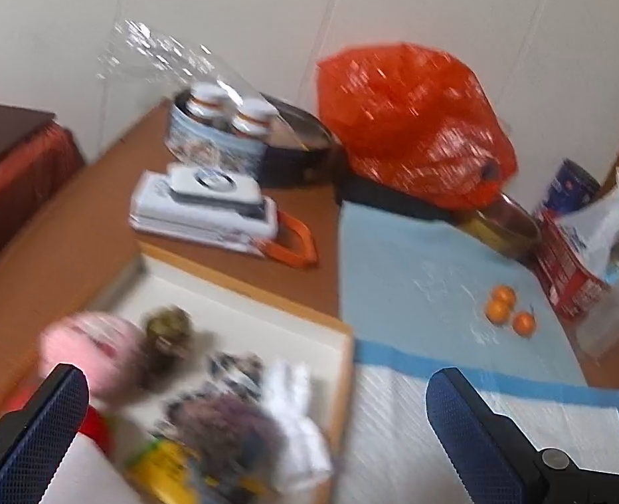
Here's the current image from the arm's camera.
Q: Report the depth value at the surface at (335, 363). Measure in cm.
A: 34.3 centimeters.
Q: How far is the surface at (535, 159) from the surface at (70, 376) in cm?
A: 95.6 centimeters.
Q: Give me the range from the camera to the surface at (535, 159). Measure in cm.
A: 81.1 centimeters.
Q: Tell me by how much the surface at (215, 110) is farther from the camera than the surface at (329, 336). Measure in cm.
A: 18.0 centimeters.
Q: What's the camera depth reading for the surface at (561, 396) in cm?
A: 41.8 centimeters.
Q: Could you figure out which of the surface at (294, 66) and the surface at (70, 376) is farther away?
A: The surface at (294, 66).
